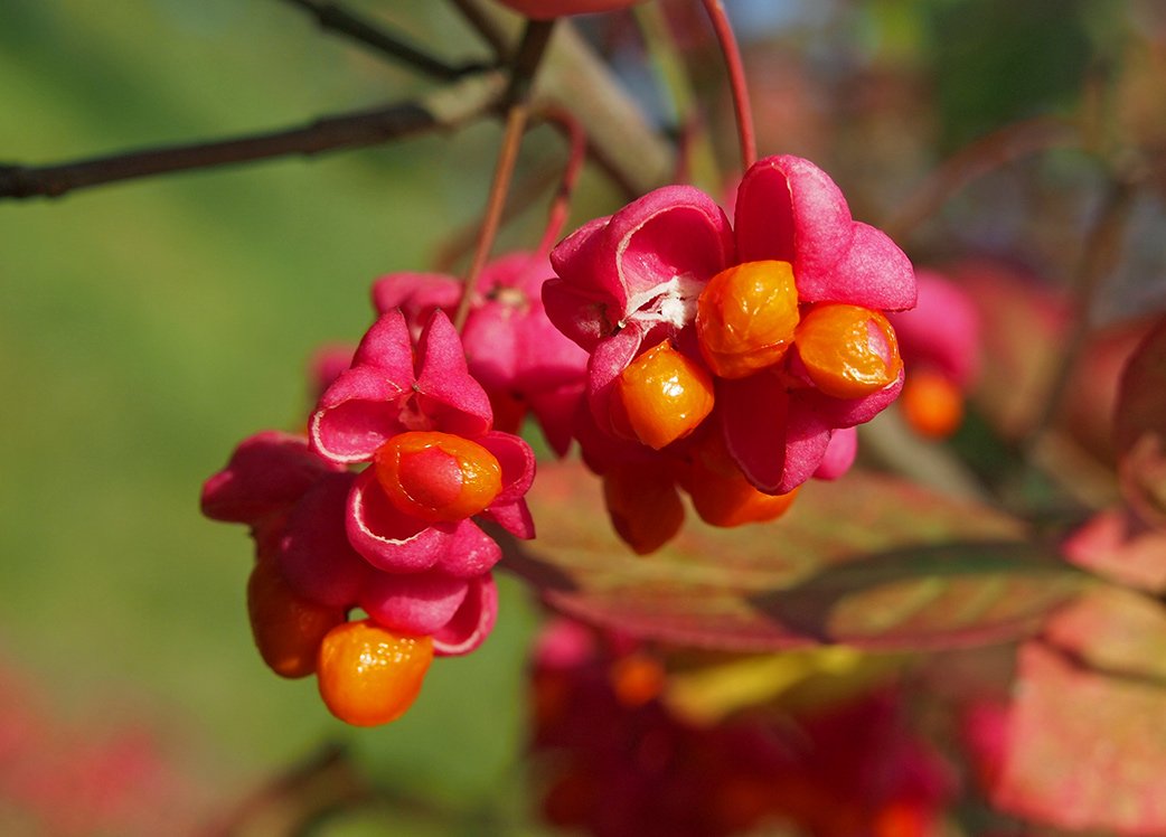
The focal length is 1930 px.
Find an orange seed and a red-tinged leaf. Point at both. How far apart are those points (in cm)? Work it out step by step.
Orange seed: pixel (285, 621), depth ≈ 9.6 cm
Red-tinged leaf: pixel (800, 570), depth ≈ 12.8 cm
Gap in the image plane ≈ 2.9 cm
Depth gap = 12.8 - 9.6 = 3.2 cm
Straight-line distance = sqrt(gap in the image plane^2 + depth gap^2) = sqrt(2.9^2 + 3.2^2) = 4.3 cm
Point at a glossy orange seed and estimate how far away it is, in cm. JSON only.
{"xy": [438, 476], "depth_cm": 8.9}
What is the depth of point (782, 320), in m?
0.088
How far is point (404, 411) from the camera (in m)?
0.094
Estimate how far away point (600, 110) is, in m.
0.133
